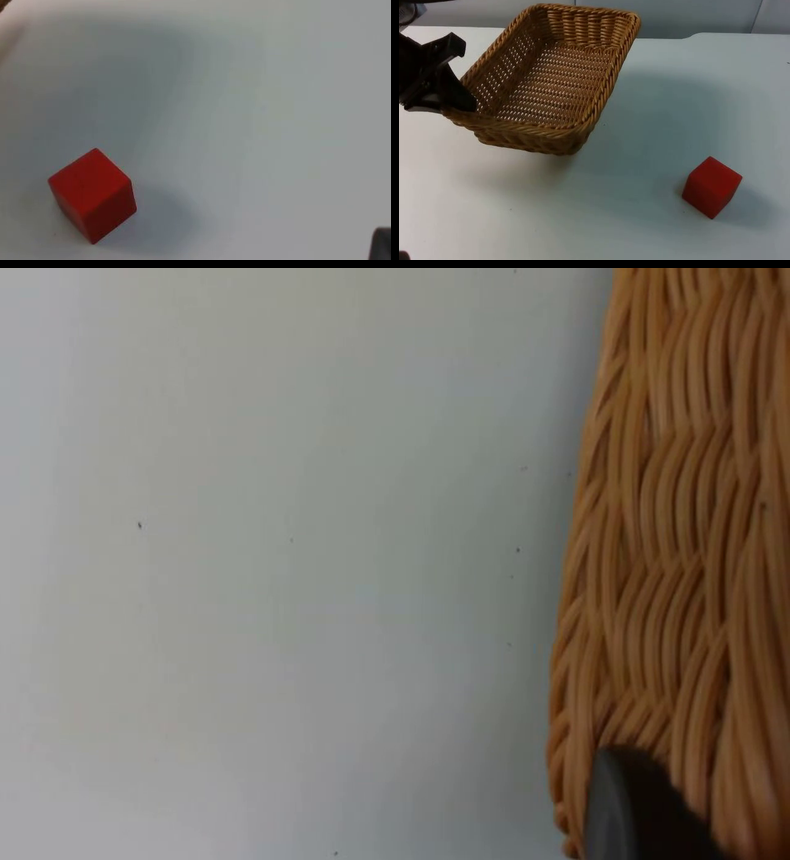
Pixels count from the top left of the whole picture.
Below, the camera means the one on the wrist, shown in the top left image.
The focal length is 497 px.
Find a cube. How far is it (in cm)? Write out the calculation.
Pixel: (92, 195)
Opposite edges: (71, 162), (119, 225)
Apparent size = √((119 − 71)² + (225 − 162)²) = 79 px
Real size ≈ 7.0 cm
Depth = focal length × real size / apparent size = 497 × 7.0 / 79 = 44.0 cm
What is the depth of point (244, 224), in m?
0.453
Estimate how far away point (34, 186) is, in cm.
48.0
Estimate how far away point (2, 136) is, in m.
0.522
